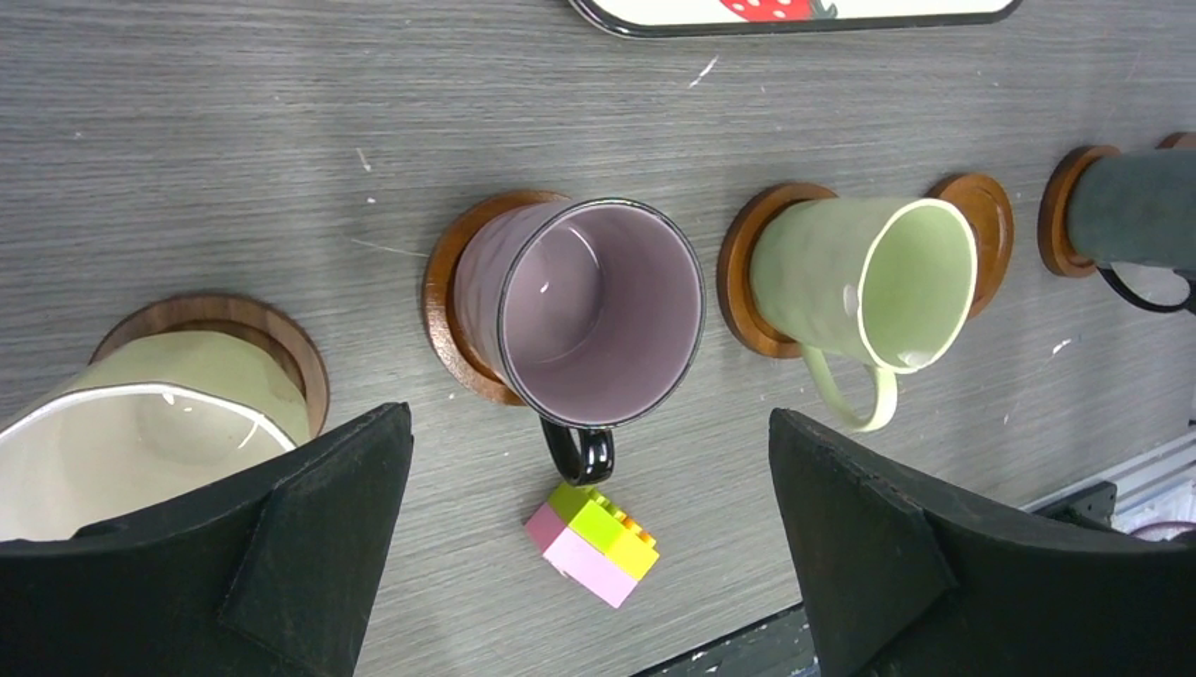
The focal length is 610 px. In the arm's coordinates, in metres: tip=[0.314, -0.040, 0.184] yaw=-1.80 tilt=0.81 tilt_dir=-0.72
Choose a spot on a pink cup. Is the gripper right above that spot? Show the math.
Pink cup: pixel (578, 302)
Going straight down, the gripper lands at: (490, 353)
Offset right in the image ≈ 0.068 m
Offset up in the image ≈ 0.008 m
Image right, in the arm's axes = (cos(yaw), sin(yaw)) = (cos(-1.80), sin(-1.80)) = (-0.227, -0.974)
Image up, in the arm's axes = (-sin(yaw), cos(yaw)) = (0.974, -0.227)
Move = offset right * image right + offset up * image up = 0.068 * (-0.227, -0.974) + 0.008 * (0.974, -0.227) = (-0.008, -0.068) m
Target = tip + move = (0.314, -0.040) + (-0.008, -0.068) = (0.306, -0.108) m
Length of the move = sqrt((-0.008)^2 + (-0.068)^2) = 0.068 m
Lined up (within 0.02 m)? 0.068 >= 0.02, so no
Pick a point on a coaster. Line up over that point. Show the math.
Coaster: pixel (226, 313)
Going straight down, the gripper lands at: (490, 353)
Offset right in the image ≈ -0.091 m
Offset up in the image ≈ 0.012 m
Image right, in the arm's axes = (cos(yaw), sin(yaw)) = (cos(-1.80), sin(-1.80)) = (-0.227, -0.974)
Image up, in the arm's axes = (-sin(yaw), cos(yaw)) = (0.974, -0.227)
Move = offset right * image right + offset up * image up = -0.091 * (-0.227, -0.974) + 0.012 * (0.974, -0.227) = (0.032, 0.086) m
Target = tip + move = (0.314, -0.040) + (0.032, 0.086) = (0.346, 0.046) m
Length of the move = sqrt(0.032^2 + 0.086^2) = 0.092 m
Lined up already (within 0.02 m)? 0.092 >= 0.02, so no
